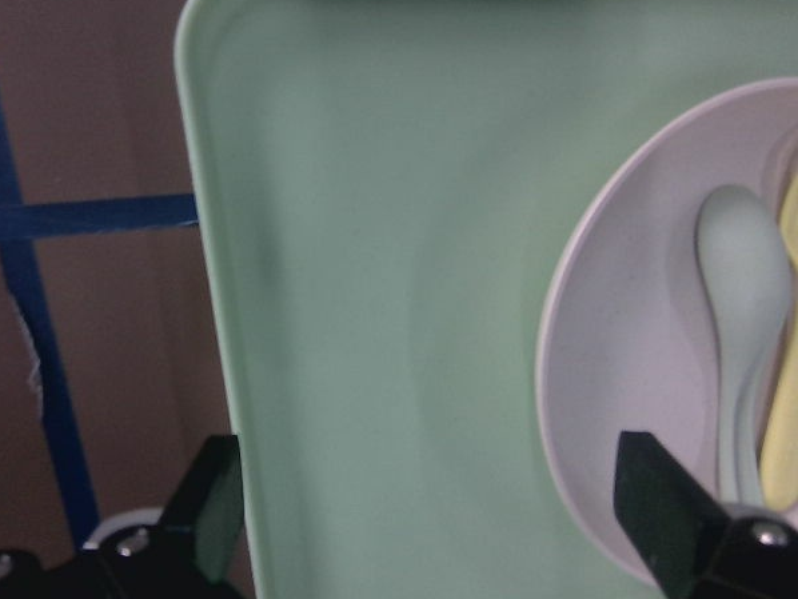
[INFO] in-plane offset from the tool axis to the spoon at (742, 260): right 12 cm, up 4 cm
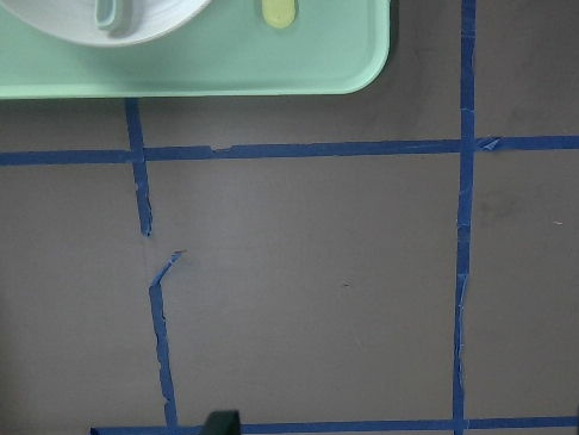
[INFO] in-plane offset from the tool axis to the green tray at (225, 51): left 11 cm, up 15 cm
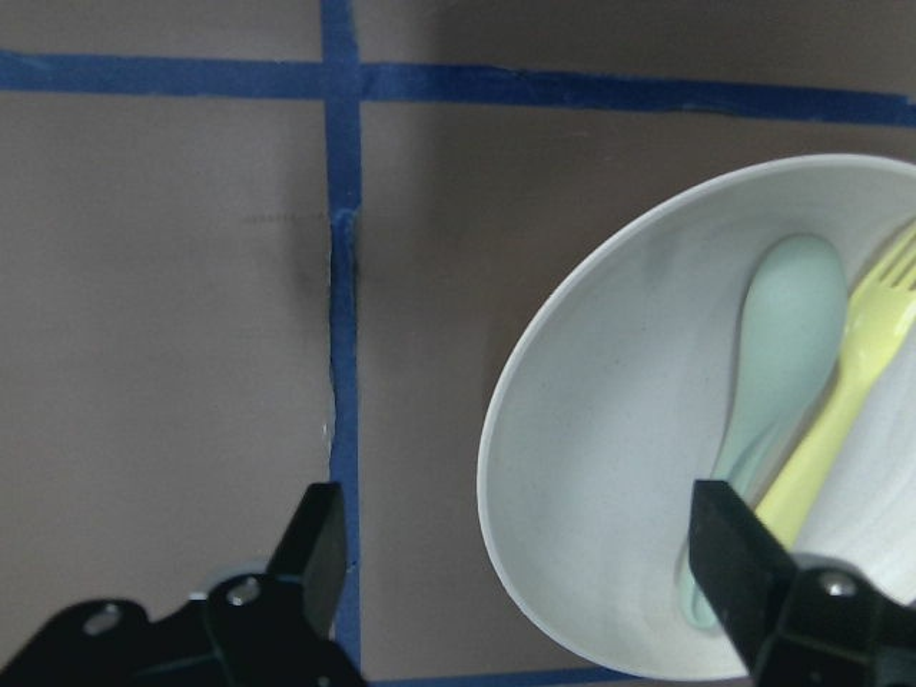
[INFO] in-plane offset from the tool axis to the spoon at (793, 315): right 9 cm, up 3 cm
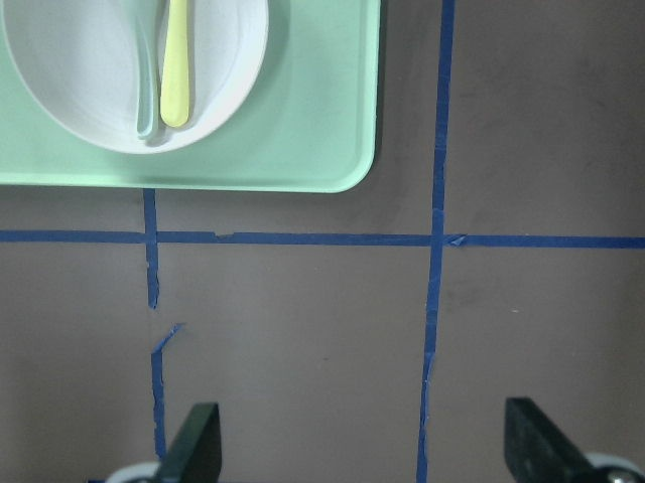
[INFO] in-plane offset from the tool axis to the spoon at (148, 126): left 16 cm, up 13 cm
